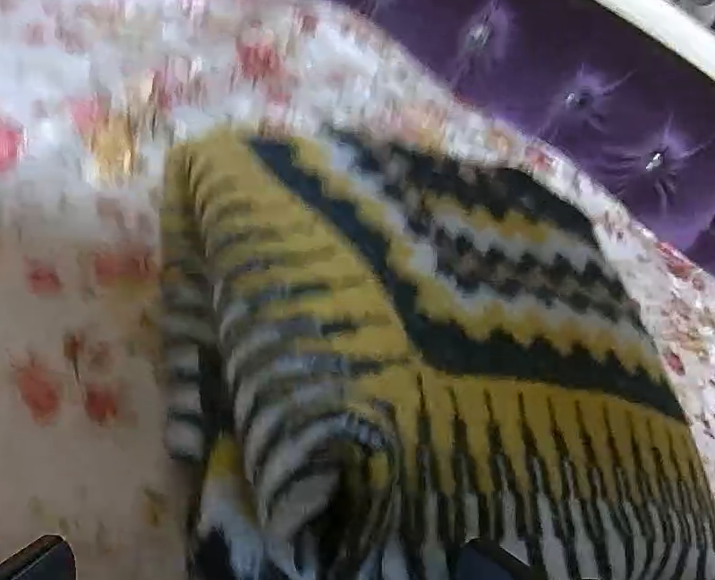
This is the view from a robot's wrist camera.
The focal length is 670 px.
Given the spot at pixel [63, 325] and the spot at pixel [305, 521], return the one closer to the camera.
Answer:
spot at pixel [305, 521]
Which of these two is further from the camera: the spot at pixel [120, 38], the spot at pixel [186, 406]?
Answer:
spot at pixel [120, 38]
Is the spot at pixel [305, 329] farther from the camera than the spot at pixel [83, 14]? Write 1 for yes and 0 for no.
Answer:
0
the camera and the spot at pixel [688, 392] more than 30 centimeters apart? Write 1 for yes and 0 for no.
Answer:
1
